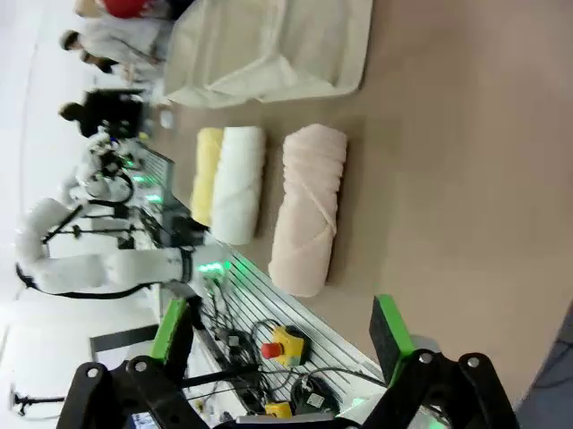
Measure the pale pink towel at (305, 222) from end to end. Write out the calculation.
Physical size: about 21.8 cm
Endpoints: (296, 295), (318, 124)
Size in pixels = sqrt((318 - 296)^2 + (295 - 124)^2) = 172 px
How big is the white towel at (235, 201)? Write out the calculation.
Physical size: about 20.8 cm
Endpoints: (230, 243), (245, 127)
Size in pixels = sqrt((245 - 230)^2 + (243 - 127)^2) = 117 px
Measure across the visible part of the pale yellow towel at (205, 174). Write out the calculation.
Physical size: about 20.8 cm
Endpoints: (200, 223), (211, 128)
Size in pixels = sqrt((211 - 200)^2 + (223 - 128)^2) = 96 px
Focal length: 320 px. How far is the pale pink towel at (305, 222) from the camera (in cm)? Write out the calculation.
Distance from the camera = focal length * physical size / size in pixels = 320 * 21.8 / 172 = 40.6 cm
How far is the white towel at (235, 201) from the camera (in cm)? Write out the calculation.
Distance from the camera = focal length * physical size / size in pixels = 320 * 20.8 / 117 = 56.9 cm
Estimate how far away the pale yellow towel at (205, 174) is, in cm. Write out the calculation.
Distance from the camera = focal length * physical size / size in pixels = 320 * 20.8 / 96 = 69.3 cm
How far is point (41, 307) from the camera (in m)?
3.189
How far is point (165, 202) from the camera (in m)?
1.974
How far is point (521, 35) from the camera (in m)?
0.209
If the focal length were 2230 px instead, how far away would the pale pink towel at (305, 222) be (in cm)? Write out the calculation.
Distance from the camera = focal length * physical size / size in pixels = 2230 * 21.8 / 172 = 282.6 cm
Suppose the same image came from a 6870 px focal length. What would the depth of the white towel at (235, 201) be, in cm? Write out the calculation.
Distance from the camera = focal length * physical size / size in pixels = 6870 * 20.8 / 117 = 1221.3 cm
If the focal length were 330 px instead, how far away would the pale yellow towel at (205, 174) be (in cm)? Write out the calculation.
Distance from the camera = focal length * physical size / size in pixels = 330 * 20.8 / 96 = 71.5 cm
